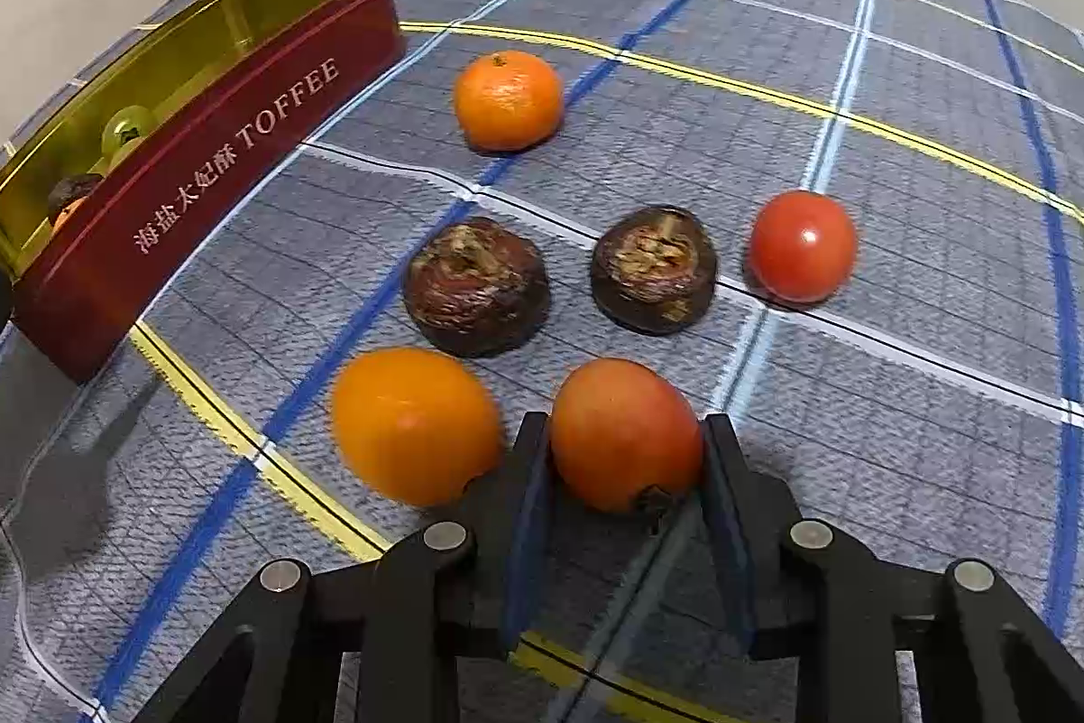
Compared to the mandarin at x=414, y=422, is the small red tomato at x=805, y=243 more to the left or to the right in this photo?

right

From the camera's view, to reach the wrinkled dark brown fruit at x=474, y=291, which way must the small red tomato at x=805, y=243 travel horizontally?

left

Does the wrinkled dark brown fruit at x=474, y=291 come in wider than 0.02 metres?

yes

On the screen, which way vertically is the mandarin at x=414, y=422 from the small red tomato at x=805, y=243? Up or down?

down

Is the wrinkled dark brown fruit at x=474, y=291 located up or down from the mandarin at x=414, y=422, as seen in the picture?

up

